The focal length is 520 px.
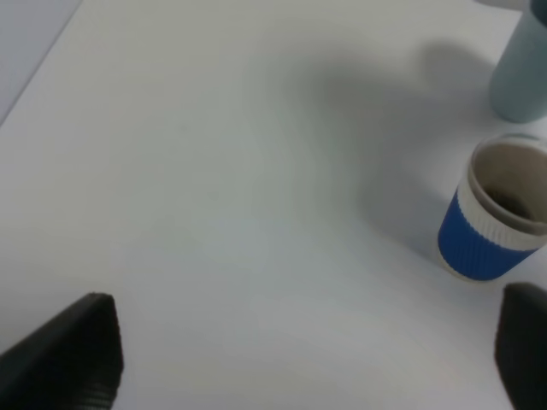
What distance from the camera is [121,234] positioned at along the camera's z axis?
458mm

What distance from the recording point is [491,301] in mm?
425

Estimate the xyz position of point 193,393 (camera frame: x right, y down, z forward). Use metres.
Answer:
(-0.057, 0.139, 0.380)

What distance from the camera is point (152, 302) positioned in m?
0.421

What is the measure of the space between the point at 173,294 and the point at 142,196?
0.106 metres

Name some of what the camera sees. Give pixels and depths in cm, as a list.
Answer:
- cup (489, 224): 36.4 cm

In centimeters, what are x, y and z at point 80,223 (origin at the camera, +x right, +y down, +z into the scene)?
(-17.0, 1.9, 46.5)

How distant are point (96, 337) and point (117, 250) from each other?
35.1 cm

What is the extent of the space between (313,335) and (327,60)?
1.072 feet

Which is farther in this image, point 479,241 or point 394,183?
point 394,183

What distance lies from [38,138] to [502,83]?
1.528 ft

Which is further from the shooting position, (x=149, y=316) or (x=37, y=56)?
(x=37, y=56)

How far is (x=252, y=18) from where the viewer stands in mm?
637

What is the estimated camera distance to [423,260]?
44.5 centimetres

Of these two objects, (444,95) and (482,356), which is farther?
(444,95)

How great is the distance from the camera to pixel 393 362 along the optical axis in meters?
0.395

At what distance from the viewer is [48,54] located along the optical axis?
23.55 inches

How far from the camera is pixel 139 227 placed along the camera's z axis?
18.20 inches
